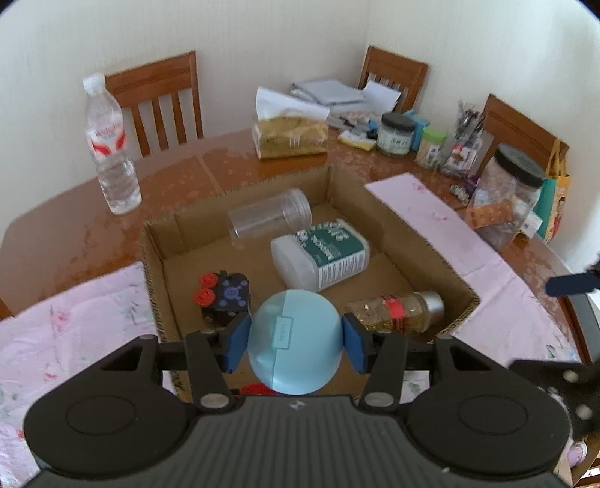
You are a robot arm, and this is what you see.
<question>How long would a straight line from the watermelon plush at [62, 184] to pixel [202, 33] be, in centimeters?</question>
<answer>Watermelon plush not visible.</answer>
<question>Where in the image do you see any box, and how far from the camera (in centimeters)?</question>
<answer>[379, 210], 30.0 cm</answer>
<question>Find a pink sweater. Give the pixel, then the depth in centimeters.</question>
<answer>Not in this picture.</answer>
